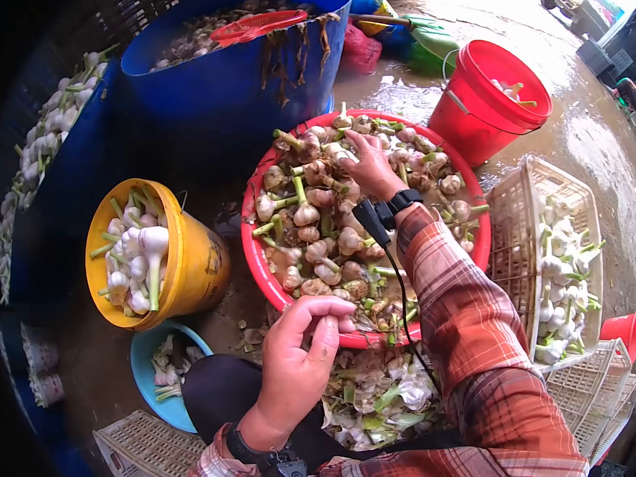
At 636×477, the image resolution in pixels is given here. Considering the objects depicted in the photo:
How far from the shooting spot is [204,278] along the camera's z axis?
0.509m

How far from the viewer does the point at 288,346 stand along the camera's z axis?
19.6 cm

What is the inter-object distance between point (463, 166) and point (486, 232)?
7.57 inches

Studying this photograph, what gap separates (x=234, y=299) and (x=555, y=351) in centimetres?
85.5

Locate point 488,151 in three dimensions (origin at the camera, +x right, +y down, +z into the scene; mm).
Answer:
(551, -297, 627)

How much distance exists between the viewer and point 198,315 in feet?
2.160

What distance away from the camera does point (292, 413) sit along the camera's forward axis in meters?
0.173

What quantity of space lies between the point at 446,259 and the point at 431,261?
0.062 ft

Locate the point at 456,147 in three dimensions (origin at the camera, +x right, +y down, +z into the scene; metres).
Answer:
(0.451, -0.311, 0.680)

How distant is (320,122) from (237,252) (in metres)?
0.450

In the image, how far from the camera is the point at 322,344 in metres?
0.197

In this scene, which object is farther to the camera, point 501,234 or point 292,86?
point 501,234

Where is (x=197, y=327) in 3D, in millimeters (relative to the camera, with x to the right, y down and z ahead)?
(-373, 260, 641)

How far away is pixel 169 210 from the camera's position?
15.38 inches

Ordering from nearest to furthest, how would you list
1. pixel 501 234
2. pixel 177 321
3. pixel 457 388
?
pixel 457 388 < pixel 501 234 < pixel 177 321

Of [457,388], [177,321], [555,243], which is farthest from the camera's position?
[177,321]

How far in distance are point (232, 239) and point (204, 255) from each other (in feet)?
0.782

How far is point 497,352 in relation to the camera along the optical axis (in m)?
0.155

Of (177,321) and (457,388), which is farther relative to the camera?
(177,321)

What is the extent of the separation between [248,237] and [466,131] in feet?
2.183

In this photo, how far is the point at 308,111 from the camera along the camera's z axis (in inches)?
23.25

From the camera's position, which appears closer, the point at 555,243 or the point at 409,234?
the point at 409,234

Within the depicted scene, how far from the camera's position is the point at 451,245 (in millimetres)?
260
